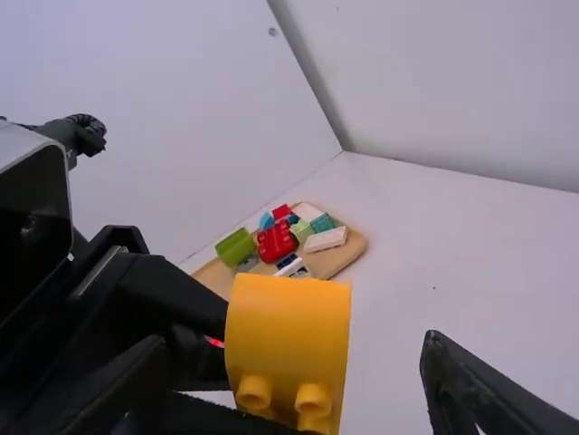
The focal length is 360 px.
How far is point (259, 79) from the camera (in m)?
0.74
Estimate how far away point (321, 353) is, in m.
0.09
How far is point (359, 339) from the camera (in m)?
0.35
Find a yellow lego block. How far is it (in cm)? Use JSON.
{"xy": [288, 325], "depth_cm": 9.0}
